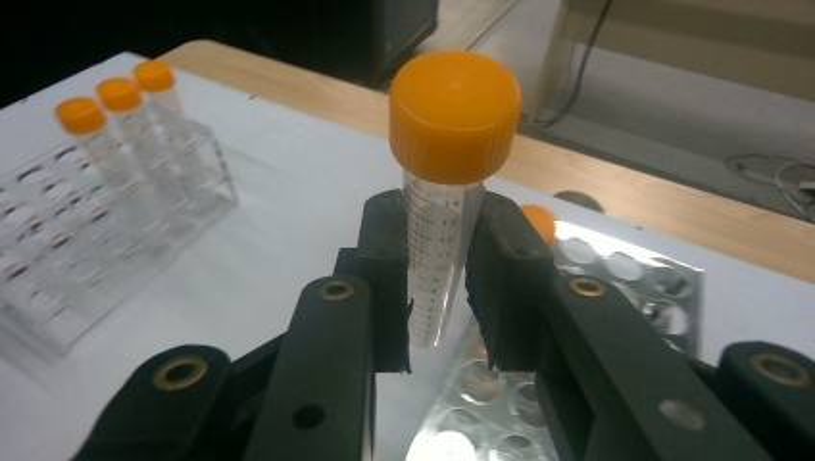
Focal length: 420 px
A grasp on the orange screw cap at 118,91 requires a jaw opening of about 1.8 centimetres.
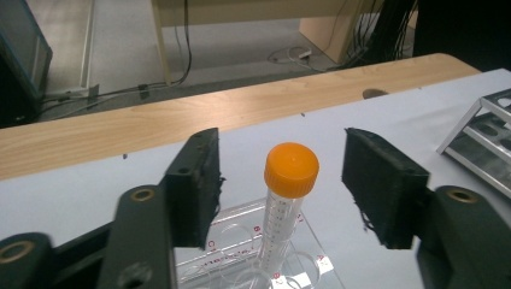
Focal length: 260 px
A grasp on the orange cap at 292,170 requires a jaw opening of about 1.9 centimetres.
